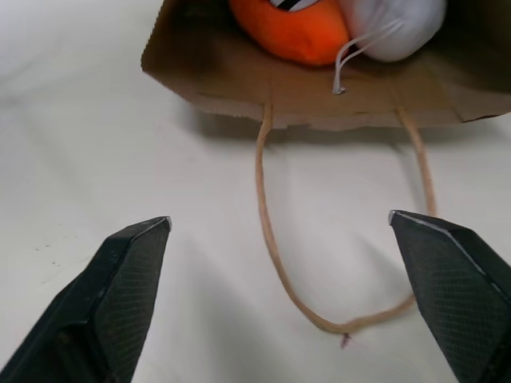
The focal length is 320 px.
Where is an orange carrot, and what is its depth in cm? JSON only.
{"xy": [291, 28], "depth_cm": 18.3}
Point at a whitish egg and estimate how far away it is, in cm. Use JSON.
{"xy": [395, 25], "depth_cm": 16.9}
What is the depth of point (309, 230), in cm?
15.0
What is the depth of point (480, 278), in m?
0.062
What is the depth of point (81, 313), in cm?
5.8
